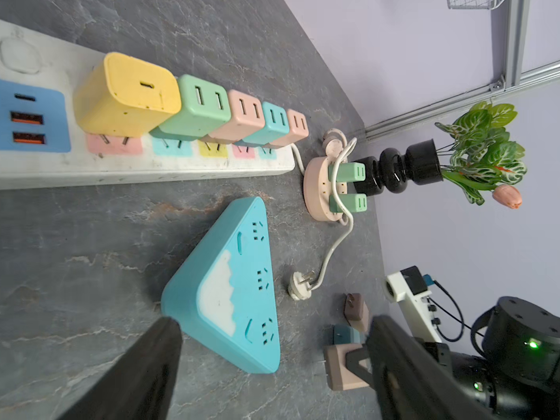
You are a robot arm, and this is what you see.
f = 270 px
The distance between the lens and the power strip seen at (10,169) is 0.125 m.
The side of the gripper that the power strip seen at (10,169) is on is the left.
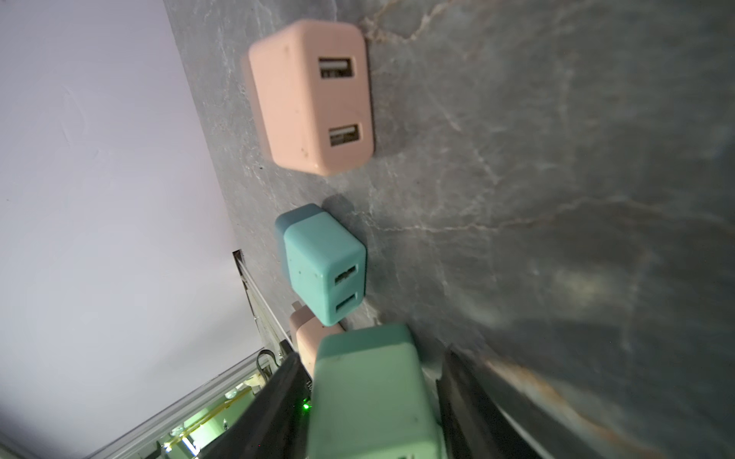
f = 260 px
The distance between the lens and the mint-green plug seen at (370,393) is 0.086 m.
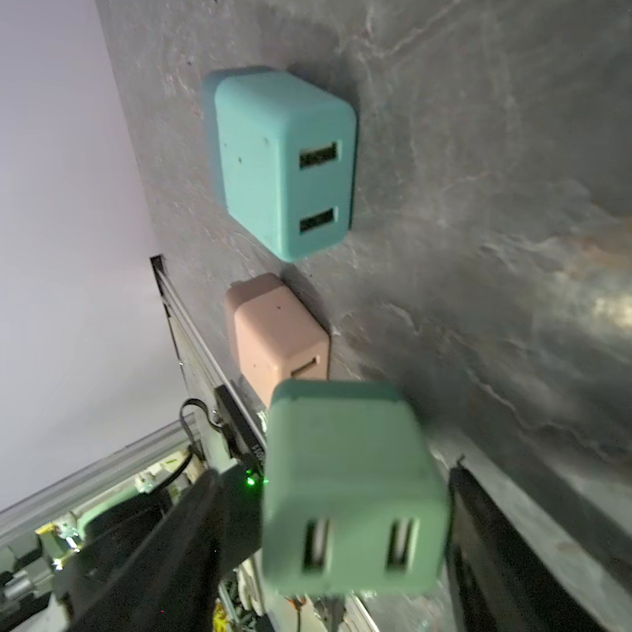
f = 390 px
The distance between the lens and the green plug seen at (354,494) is 0.083 m.
